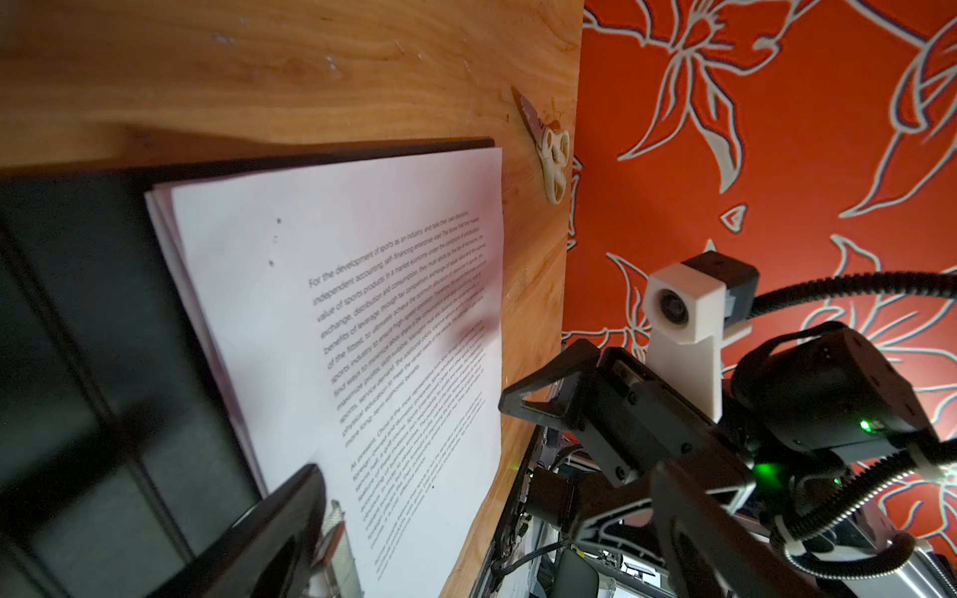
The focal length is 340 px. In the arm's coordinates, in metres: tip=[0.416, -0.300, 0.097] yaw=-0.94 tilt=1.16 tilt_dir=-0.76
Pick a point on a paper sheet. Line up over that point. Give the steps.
Paper sheet: at (344, 262)
Spot straight below the gripper: (301, 415)
Gap right in the picture ≈ 0.027 m
Gap up in the picture ≈ 0.047 m
Picture right, in the arm's axes = (cos(yaw), sin(yaw)) = (cos(-0.94), sin(-0.94)) = (0.590, -0.808)
Picture up, in the arm's axes = (-sin(yaw), cos(yaw)) = (0.808, 0.590)
Move = gap right × picture right + gap up × picture up = 0.027 × (0.590, -0.808) + 0.047 × (0.808, 0.590) = (0.054, 0.006) m
Target = tip + move = (0.416, -0.300) + (0.054, 0.006) = (0.470, -0.294) m
Distance to move = √(0.054² + 0.006²) = 0.054 m
Lined up to begin with (within 0.02 m)? 0.054 ≥ 0.02, so no
